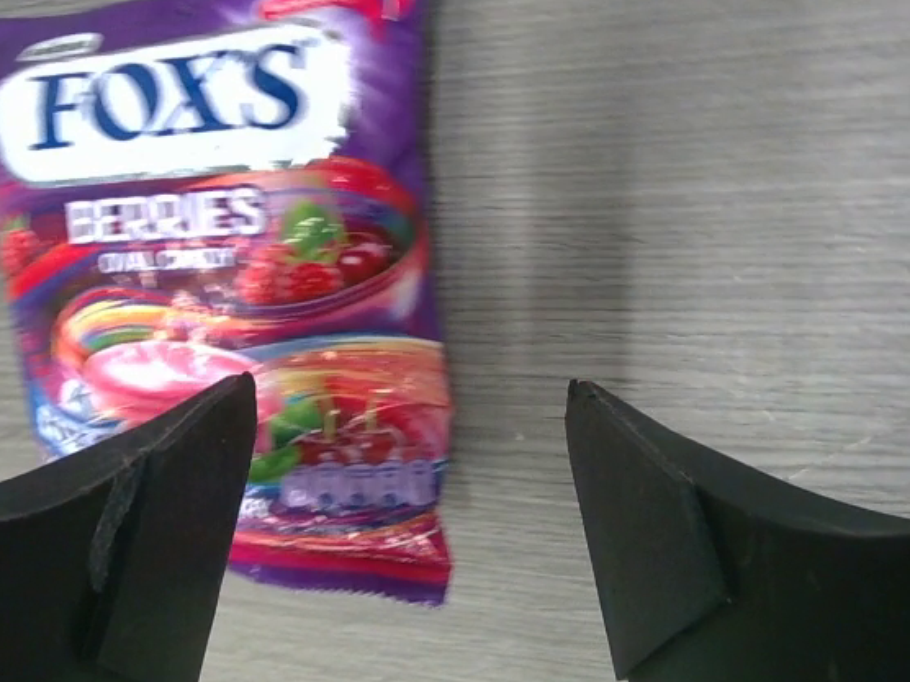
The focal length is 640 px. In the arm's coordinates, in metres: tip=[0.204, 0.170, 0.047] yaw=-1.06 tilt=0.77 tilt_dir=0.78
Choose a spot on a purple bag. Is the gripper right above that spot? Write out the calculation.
Purple bag: pixel (198, 154)
Spot straight below the gripper: (422, 383)
Gap right in the picture ~ -0.050 m
Gap up in the picture ~ 0.057 m
Picture right, in the arm's axes = (cos(yaw), sin(yaw)) = (cos(-1.06), sin(-1.06)) = (0.489, -0.872)
Picture up, in the arm's axes = (-sin(yaw), cos(yaw)) = (0.872, 0.489)
Move = gap right * picture right + gap up * picture up = -0.050 * (0.489, -0.872) + 0.057 * (0.872, 0.489) = (0.025, 0.071) m
New position = tip + move = (0.204, 0.170) + (0.025, 0.071) = (0.229, 0.241) m
Distance to move = sqrt(0.025**2 + 0.071**2) = 0.075 m
Lined up (within 0.02 m)? 0.075 >= 0.02, so no
